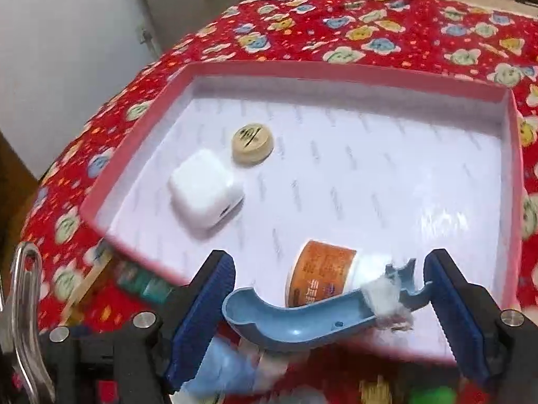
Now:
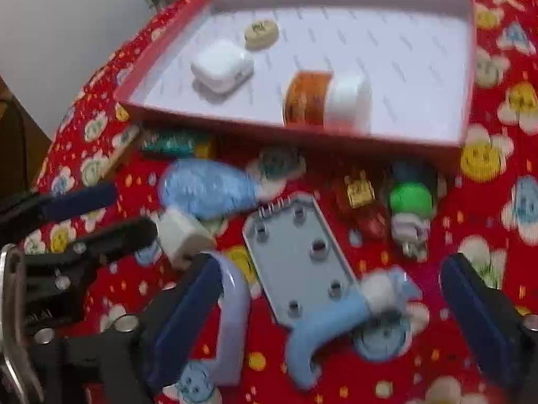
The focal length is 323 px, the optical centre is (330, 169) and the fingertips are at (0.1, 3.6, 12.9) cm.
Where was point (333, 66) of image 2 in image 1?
[342, 205]
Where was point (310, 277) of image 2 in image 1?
out of view
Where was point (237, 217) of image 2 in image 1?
[234, 397]
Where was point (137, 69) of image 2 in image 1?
[111, 166]
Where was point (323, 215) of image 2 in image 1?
out of view
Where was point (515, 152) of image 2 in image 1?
out of view
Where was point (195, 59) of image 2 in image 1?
[173, 175]
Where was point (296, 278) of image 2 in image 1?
out of view
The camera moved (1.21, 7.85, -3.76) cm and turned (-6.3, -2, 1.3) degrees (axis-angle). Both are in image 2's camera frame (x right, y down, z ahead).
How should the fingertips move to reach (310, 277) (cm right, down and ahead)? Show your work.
Same point in image 1: out of view, so can't triangulate
Depth ≈ 16.0 cm
Right of the camera ≈ -1.0 cm
Down from the camera ≈ 5.6 cm
From the fingertips = (right, down, depth) − fingertips = (-1.0, 5.6, 16.0) − (0.1, 3.6, 12.9) = (-1.1, 2.0, 3.1) cm
Would closing now pinch that exact spot? no
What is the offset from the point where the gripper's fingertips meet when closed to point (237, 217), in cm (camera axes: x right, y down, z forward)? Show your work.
Same point in image 1: (234, 397)
Lens distortion: too large to triangulate
Depth ≈ 18.8 cm
Right of the camera ≈ -5.6 cm
Down from the camera ≈ 2.9 cm
From the fingertips = (right, down, depth) − fingertips = (-5.6, 2.9, 18.8) − (0.1, 3.6, 12.9) = (-5.7, -0.7, 5.9) cm
Would closing now pinch that exact spot? no
